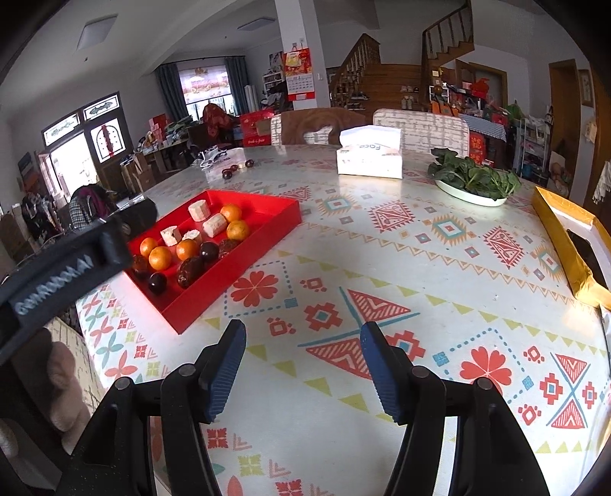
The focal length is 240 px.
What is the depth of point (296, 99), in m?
2.294
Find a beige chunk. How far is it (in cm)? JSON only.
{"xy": [215, 224], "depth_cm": 33.9}
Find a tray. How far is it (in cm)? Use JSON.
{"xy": [283, 212], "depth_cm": 30.7}
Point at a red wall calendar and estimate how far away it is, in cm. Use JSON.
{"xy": [300, 69], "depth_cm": 199.2}
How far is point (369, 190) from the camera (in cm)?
40.9
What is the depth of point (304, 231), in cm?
32.9
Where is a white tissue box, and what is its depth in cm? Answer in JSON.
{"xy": [378, 161], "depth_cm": 43.0}
